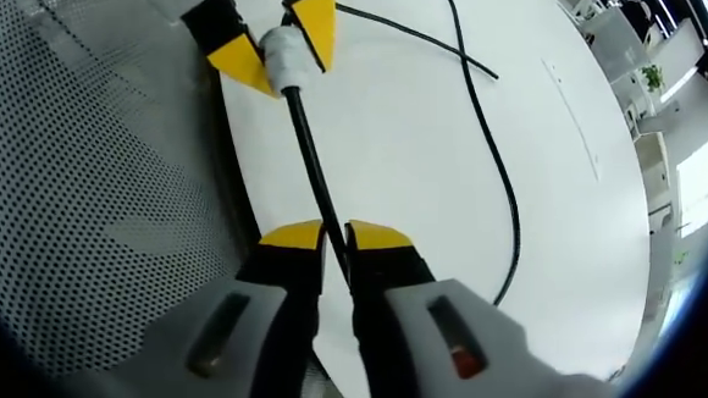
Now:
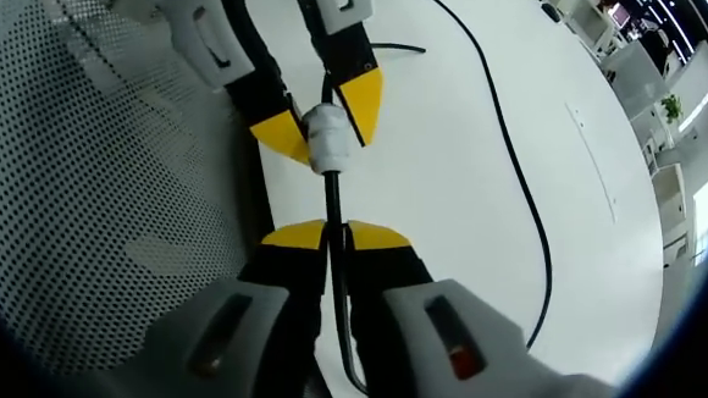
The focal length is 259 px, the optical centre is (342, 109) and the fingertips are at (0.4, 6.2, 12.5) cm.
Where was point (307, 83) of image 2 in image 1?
[267, 25]
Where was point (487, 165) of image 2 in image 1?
[454, 117]
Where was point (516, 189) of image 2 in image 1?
[482, 144]
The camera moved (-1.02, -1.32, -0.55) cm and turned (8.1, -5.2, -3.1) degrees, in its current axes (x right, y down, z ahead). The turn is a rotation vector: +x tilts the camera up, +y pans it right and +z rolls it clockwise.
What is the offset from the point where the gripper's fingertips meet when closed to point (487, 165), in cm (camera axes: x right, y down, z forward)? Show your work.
Same point in image 1: (454, 117)
Lens distortion: too large to triangulate
Estimated depth ≈ 27.4 cm
Right of the camera ≈ 17.7 cm
Down from the camera ≈ 6.8 cm
From the fingertips = (right, down, depth) - fingertips = (17.7, 6.8, 27.4) - (0.4, 6.2, 12.5) = (17.3, 0.6, 14.9) cm
Between the fingers? no
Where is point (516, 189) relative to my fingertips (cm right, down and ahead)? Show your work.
Same point in image 1: (482, 144)
Lens distortion: too large to triangulate
Estimated depth ≈ 26.2 cm
Right of the camera ≈ 22.2 cm
Down from the camera ≈ 10.2 cm
From the fingertips = (right, down, depth) - fingertips = (22.2, 10.2, 26.2) - (0.4, 6.2, 12.5) = (21.8, 4.0, 13.7) cm
Between the fingers? no
